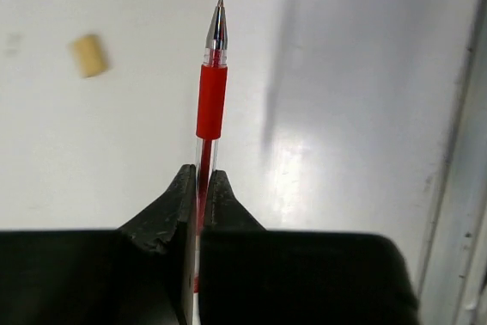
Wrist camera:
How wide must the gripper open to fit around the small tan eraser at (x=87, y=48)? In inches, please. Approx. 1.0 in.
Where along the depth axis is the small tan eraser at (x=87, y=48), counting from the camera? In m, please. Approx. 0.296 m.
